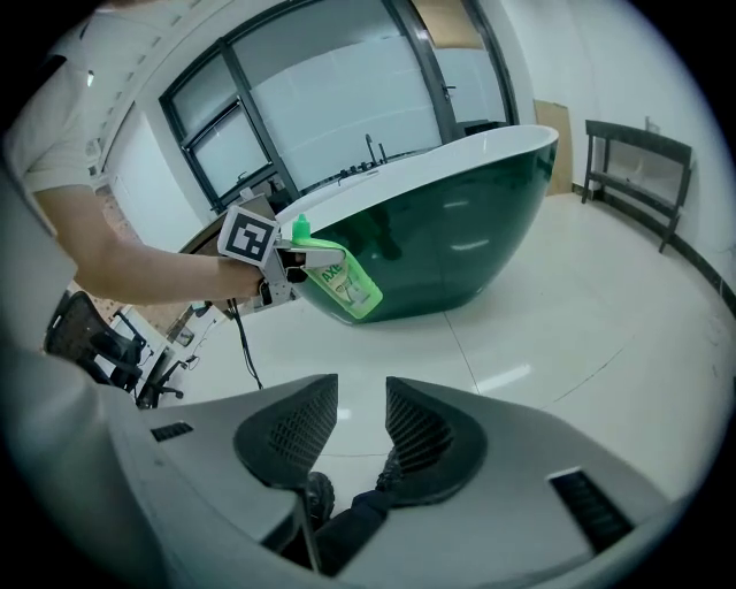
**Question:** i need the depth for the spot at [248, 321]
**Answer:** Estimated at 1.190 m.

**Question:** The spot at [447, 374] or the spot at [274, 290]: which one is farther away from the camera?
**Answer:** That would be the spot at [447, 374].

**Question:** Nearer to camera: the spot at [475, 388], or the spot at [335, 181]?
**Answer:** That would be the spot at [475, 388].

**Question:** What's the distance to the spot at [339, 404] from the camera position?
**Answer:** Roughly 0.567 m from the viewpoint.

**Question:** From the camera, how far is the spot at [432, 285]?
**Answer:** 0.572 m from the camera.

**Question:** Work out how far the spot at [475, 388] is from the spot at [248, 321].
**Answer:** The distance is about 1.463 m.

